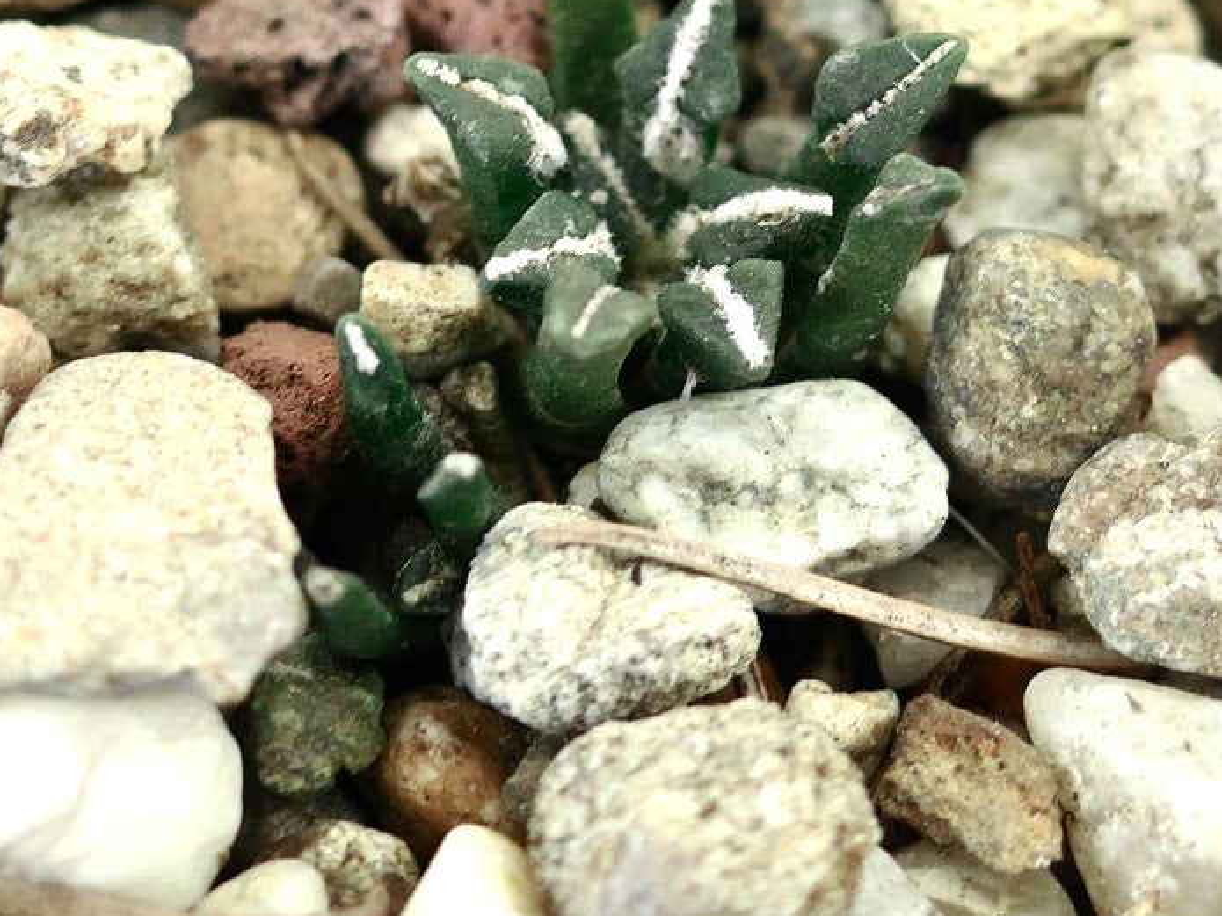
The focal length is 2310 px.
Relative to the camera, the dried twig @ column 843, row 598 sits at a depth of 12.3 cm.
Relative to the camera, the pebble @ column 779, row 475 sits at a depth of 12.5 cm.
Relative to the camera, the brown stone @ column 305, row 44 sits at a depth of 14.2 cm.
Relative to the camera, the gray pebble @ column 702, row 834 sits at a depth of 10.8 cm.
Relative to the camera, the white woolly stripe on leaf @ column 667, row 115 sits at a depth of 13.4 cm.
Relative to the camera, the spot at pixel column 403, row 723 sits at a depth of 12.3 cm.
